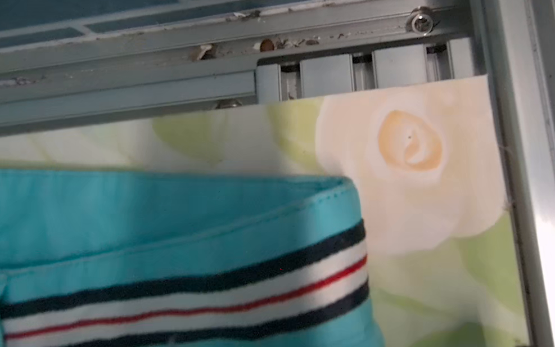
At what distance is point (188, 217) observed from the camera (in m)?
0.14

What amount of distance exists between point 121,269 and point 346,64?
0.11 metres

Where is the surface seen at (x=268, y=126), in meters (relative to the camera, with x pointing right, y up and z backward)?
(-0.002, 0.016, -0.138)

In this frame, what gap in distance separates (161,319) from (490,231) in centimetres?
11.3

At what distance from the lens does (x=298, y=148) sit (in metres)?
0.13

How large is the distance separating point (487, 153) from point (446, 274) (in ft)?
0.13

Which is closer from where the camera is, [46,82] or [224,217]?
[224,217]

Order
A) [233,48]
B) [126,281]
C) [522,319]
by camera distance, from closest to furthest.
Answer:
[522,319] → [126,281] → [233,48]

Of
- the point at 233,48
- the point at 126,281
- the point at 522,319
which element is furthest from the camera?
the point at 233,48

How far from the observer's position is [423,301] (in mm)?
118

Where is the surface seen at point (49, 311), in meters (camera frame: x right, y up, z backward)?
(-0.076, -0.043, -0.148)

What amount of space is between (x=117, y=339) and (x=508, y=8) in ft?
0.57

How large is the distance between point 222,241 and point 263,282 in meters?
0.02

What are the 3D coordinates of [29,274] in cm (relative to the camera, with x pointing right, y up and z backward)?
(-8.6, -3.2, -15.2)

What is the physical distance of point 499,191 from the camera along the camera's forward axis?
0.12 m

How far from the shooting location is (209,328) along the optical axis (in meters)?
0.13

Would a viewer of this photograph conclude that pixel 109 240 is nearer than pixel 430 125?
No

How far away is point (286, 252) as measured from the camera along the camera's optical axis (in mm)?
126

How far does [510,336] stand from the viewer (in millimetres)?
112

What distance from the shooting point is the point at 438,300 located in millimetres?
117

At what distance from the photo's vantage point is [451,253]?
11.8cm

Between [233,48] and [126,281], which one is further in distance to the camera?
[233,48]
